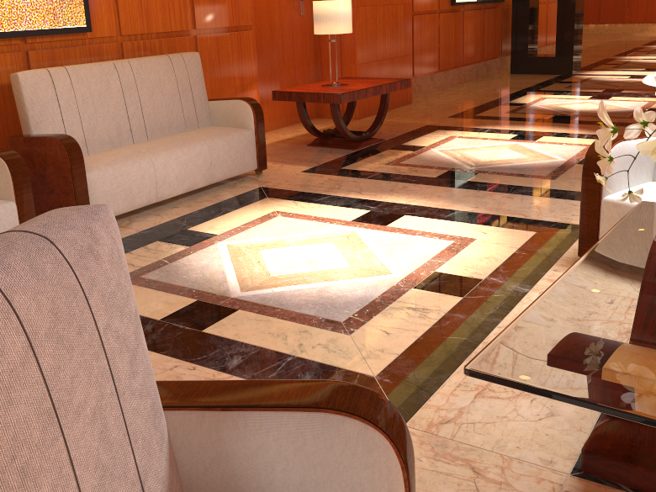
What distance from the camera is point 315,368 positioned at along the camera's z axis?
2.70 metres

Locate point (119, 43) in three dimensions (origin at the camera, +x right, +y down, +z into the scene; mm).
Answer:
(-1518, -1471, 5330)

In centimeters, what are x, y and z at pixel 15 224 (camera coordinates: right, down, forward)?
(-159, -11, 379)

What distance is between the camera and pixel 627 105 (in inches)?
325

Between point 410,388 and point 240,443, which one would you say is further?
point 410,388

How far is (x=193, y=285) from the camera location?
3534mm

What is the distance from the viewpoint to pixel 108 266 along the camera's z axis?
3.88ft

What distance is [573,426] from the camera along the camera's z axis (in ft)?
7.51

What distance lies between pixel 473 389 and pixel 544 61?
33.1ft

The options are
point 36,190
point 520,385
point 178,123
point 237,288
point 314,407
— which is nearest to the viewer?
point 314,407

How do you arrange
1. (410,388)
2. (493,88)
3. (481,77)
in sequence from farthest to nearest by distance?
1. (481,77)
2. (493,88)
3. (410,388)

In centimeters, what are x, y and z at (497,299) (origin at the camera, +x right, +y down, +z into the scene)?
(73, 23, 323)

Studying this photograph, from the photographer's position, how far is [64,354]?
103 cm

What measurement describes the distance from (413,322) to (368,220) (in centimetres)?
146

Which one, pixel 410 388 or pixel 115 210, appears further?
pixel 115 210

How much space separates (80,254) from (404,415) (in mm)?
1497

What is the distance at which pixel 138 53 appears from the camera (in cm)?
547

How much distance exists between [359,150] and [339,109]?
0.41 meters

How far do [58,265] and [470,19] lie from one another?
10.5 m

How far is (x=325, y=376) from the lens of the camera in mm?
2647

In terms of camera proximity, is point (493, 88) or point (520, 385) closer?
point (520, 385)

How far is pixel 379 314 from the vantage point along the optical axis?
10.3ft

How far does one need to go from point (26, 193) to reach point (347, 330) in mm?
1918
